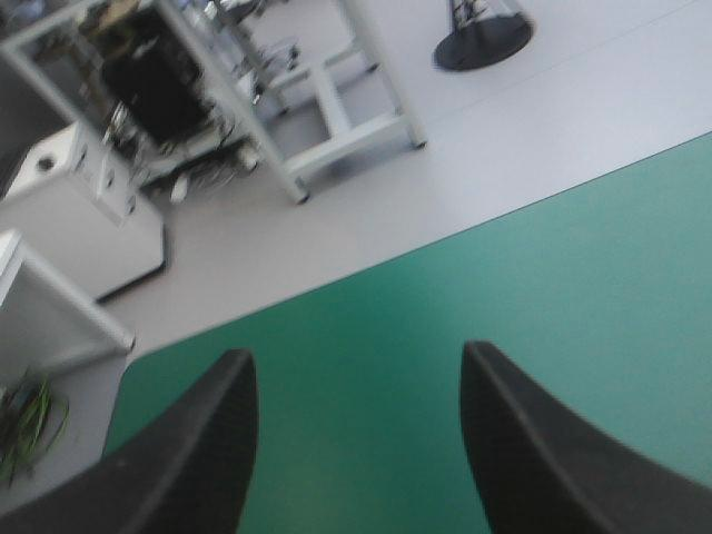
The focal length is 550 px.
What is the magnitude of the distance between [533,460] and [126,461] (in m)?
0.056

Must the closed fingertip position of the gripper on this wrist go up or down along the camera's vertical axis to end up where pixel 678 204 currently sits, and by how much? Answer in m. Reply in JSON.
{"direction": "up", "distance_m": 0.065}

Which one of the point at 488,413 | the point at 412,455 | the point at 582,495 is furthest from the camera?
the point at 412,455

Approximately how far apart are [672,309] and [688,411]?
0.294 ft

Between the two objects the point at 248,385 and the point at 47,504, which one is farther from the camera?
the point at 248,385

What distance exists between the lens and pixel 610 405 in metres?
0.412

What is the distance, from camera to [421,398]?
477 millimetres

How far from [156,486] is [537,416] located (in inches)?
2.18

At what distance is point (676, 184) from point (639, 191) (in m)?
0.033

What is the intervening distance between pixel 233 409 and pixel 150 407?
561 mm

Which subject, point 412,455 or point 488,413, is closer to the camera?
point 488,413

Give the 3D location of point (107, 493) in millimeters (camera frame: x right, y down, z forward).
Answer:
(-30, 31, 69)

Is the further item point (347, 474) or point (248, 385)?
point (347, 474)

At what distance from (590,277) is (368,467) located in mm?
258

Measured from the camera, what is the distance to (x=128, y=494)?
0.068 metres

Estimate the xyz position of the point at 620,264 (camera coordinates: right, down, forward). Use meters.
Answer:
(0.241, 0.022, 0.499)

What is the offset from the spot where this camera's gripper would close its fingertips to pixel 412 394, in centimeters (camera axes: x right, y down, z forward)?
(5.2, 10.5, 36.5)

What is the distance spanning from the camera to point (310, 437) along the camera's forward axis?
1.620ft

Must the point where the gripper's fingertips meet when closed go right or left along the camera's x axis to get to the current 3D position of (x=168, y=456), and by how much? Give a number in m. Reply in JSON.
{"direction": "left", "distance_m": 0.027}

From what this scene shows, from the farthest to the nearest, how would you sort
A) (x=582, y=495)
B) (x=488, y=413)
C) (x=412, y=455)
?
(x=412, y=455), (x=488, y=413), (x=582, y=495)

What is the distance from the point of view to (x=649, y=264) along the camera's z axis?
48.7cm

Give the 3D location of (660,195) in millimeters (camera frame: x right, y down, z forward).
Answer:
(298, -43, 538)

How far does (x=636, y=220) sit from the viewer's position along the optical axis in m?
0.526

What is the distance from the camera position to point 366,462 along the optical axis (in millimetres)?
455

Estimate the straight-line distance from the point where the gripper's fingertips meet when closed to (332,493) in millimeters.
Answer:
371

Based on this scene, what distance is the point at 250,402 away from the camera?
0.113 meters

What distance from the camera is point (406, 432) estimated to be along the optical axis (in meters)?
0.460
